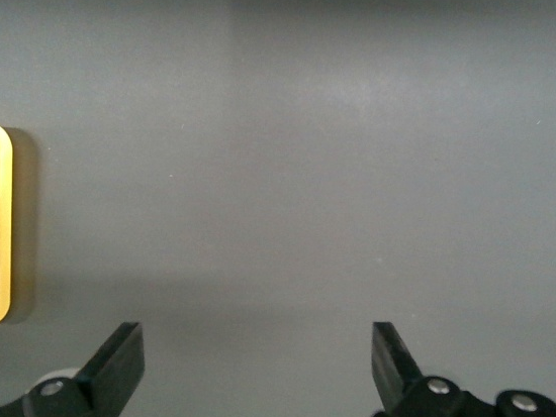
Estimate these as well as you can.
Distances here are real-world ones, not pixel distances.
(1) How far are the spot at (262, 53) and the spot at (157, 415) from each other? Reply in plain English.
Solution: Measured in 3D, the distance from the spot at (262, 53) to the spot at (157, 415) is 51.3 centimetres.
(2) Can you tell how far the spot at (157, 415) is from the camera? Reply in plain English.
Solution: The depth of the spot at (157, 415) is 54.9 centimetres.
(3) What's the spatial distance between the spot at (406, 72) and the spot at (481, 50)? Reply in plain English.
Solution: The real-world distance between the spot at (406, 72) and the spot at (481, 50) is approximately 9.6 centimetres.
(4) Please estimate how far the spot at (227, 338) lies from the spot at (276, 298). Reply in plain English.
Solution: The spot at (227, 338) and the spot at (276, 298) are 8.7 centimetres apart.
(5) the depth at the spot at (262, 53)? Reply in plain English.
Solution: Along the camera's viewing axis, the spot at (262, 53) is 49.0 centimetres out.
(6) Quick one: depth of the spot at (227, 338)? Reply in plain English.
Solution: From the viewpoint of this photo, the spot at (227, 338) is 53.3 centimetres away.
